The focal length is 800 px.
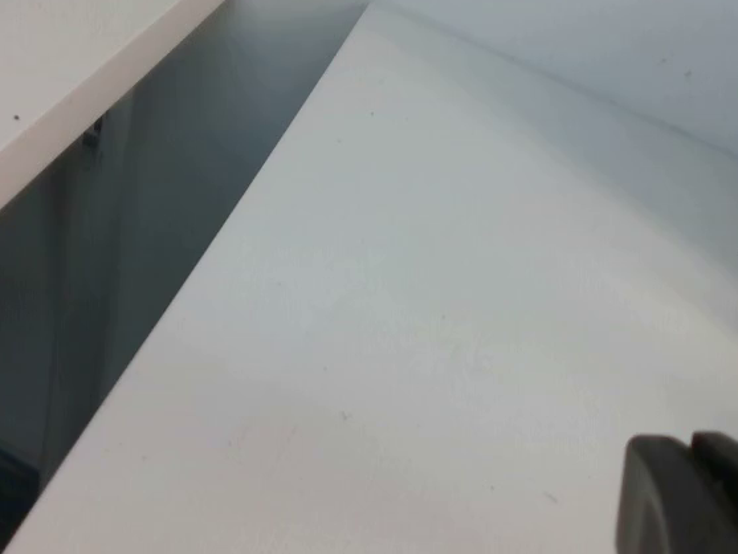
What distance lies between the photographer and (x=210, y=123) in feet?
2.040

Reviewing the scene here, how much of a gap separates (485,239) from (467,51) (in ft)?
0.710

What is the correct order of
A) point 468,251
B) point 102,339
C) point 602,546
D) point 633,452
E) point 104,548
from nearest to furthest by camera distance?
point 633,452
point 104,548
point 602,546
point 468,251
point 102,339

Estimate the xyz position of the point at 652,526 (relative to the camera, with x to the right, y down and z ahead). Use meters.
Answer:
(0.034, 0.030, 0.096)

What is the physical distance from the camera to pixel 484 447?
30.4 cm

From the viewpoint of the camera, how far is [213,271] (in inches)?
12.74

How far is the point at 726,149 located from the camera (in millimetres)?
595

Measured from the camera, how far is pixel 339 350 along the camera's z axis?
31.5cm

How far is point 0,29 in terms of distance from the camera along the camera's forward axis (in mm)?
371

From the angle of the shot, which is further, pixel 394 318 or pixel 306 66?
pixel 306 66

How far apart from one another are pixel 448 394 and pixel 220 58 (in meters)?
0.368

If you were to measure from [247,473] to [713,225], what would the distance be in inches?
14.59

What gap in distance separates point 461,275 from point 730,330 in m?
0.155

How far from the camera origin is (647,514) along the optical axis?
99mm

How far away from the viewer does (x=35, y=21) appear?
1.266ft

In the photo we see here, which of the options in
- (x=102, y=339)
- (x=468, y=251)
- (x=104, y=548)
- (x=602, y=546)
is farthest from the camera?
(x=102, y=339)

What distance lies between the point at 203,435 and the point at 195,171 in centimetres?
41.7

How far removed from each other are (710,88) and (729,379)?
0.266 m

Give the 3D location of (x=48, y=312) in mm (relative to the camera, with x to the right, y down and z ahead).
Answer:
(-264, 29, 665)

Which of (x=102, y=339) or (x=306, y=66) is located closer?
(x=306, y=66)

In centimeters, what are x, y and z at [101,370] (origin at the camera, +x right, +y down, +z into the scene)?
(-25.0, 8.8, 75.1)

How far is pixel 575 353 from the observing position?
365 mm
